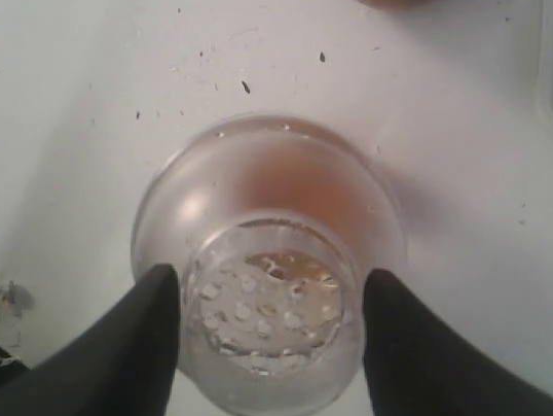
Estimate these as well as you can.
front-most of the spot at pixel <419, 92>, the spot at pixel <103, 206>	spot at pixel <419, 92>
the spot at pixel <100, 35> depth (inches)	13
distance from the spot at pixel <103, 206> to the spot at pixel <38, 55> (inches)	5
